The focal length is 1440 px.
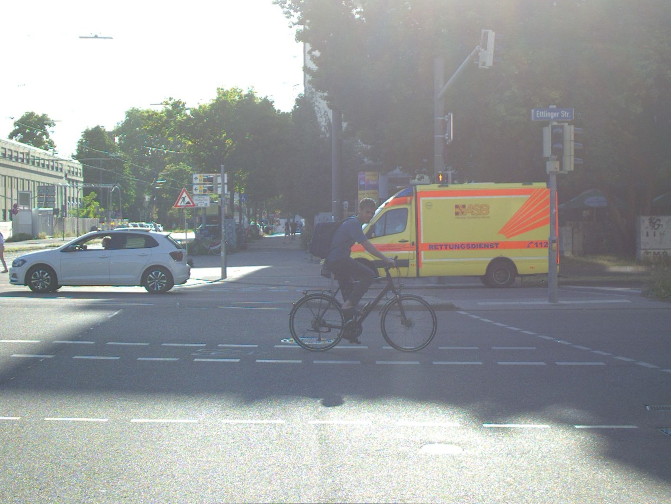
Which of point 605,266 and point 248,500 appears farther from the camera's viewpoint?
point 605,266

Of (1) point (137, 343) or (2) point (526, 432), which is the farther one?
(1) point (137, 343)

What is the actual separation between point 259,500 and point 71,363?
7.87 m

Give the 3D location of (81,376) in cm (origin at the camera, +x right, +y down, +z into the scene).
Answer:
(-258, 126, 1460)

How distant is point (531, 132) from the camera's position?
43702mm

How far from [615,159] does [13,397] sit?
32756 mm

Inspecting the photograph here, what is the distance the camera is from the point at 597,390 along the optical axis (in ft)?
46.5

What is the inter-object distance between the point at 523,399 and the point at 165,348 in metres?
5.99

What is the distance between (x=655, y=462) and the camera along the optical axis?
9941 millimetres

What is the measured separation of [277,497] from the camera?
8.33 metres

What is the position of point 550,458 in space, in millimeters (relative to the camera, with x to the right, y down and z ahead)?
(1501, 1424, 10034)

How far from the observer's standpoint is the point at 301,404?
501 inches

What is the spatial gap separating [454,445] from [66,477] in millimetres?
3031

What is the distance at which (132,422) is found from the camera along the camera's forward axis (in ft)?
37.5

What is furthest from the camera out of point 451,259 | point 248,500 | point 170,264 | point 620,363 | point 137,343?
point 451,259

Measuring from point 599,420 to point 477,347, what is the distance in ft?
20.9

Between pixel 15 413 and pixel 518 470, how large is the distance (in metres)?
4.52

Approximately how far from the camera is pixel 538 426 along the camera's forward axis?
11594 millimetres

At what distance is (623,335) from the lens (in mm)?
19915

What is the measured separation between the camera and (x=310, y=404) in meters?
12.7

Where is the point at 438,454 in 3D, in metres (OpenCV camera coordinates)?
(0.71, 1.37, 9.86)

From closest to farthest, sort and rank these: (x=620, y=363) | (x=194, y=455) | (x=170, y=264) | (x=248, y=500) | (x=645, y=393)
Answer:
(x=248, y=500), (x=194, y=455), (x=645, y=393), (x=620, y=363), (x=170, y=264)

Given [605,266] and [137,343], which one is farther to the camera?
[605,266]
